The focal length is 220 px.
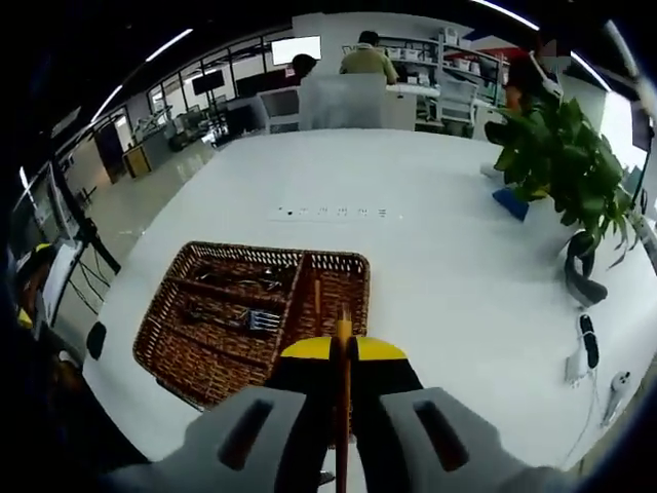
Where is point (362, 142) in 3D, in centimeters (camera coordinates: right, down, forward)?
(7.8, -35.5, 73.7)

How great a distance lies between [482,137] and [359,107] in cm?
218.9

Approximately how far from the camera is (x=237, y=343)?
258 mm

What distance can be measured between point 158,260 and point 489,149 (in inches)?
47.99

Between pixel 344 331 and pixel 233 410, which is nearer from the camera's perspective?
pixel 233 410

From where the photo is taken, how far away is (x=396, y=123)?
7.683 feet

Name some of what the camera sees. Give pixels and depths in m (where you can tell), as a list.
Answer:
- fork (246,319): 0.279 m
- thin orange-edged utensil (342,410)

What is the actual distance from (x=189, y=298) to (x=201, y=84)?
4.384m

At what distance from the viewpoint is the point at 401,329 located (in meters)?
0.272

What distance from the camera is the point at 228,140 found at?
11.969 feet

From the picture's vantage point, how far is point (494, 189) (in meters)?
0.502

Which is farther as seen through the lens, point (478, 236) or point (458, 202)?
point (458, 202)

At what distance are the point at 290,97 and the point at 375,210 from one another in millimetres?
1713

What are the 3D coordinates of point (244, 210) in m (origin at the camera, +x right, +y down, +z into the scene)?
(-0.235, -0.071, 0.487)

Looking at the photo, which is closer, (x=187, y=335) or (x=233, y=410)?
(x=233, y=410)

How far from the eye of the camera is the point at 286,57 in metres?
1.976

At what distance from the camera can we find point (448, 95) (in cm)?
177.6

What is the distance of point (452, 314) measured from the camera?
27.7cm
